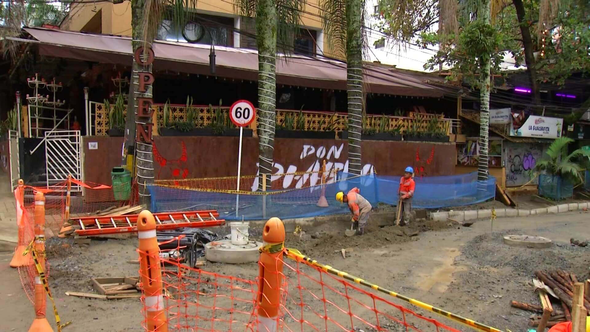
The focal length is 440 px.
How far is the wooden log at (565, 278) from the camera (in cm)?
675.8
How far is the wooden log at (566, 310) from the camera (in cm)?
560.9
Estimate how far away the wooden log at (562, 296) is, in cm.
591.8
